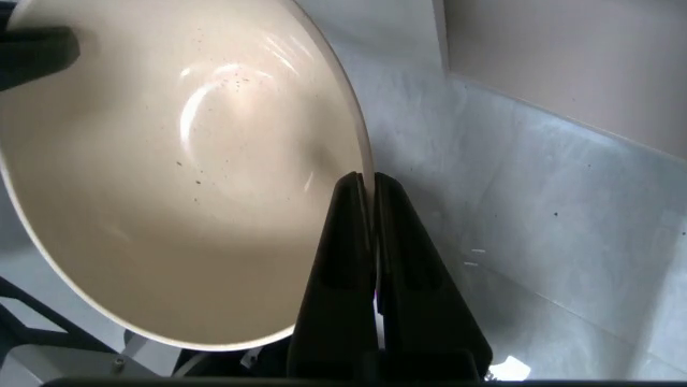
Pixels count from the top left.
Input: Which one is farther, camera-wise: pixel (459, 214) or the cream bowl at (183, 161)?
Output: Pixel (459, 214).
Input: Pick the farther one: pixel (213, 271) or pixel (435, 167).
Output: Pixel (435, 167).
Input: Give me the range from the camera to pixel (220, 101). Report lengths in cm.
Output: 19.6 cm.
Input: Find the real distance, not the image one, between pixel (459, 214) and the cream bowl at (183, 161). Report lengths in cm.
Output: 52.6 cm.
Input: Depth reading at pixel (282, 135)? Report lengths in cm.
Output: 19.3 cm.
Input: I'd like the distance from the camera to pixel (96, 260). Report lengths in cm.
Output: 17.9 cm.
